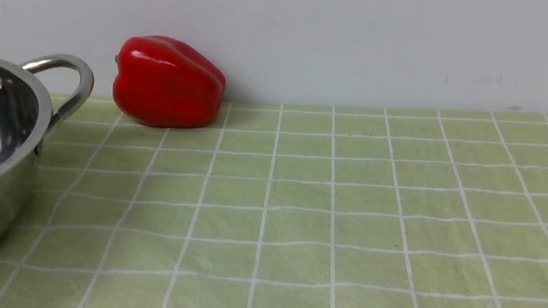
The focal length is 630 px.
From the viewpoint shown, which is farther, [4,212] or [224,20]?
[224,20]

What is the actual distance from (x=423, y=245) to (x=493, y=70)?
0.21 metres

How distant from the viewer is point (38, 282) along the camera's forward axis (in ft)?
1.12

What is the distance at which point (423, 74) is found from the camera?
53.2 centimetres

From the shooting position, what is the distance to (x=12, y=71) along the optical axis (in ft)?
1.38

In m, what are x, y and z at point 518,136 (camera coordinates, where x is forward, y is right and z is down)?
(0.503, 0.191, -0.013)

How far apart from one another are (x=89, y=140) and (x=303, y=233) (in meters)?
0.20

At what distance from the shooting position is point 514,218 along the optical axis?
402 mm

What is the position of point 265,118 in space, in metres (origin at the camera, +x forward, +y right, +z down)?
(0.526, -0.007, -0.029)

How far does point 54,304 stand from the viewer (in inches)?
12.84

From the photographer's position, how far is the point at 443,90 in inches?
21.19

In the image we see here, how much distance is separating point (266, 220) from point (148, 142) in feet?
0.45

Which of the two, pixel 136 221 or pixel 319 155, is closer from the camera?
pixel 136 221

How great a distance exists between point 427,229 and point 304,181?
0.303 ft

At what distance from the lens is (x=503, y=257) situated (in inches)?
14.46

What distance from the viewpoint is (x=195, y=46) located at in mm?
534

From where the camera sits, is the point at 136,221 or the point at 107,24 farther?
the point at 107,24

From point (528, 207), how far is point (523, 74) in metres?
0.15

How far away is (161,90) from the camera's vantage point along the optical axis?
485 mm

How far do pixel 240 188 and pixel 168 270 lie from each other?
9.5cm

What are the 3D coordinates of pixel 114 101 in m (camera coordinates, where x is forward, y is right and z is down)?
(0.552, -0.139, -0.046)
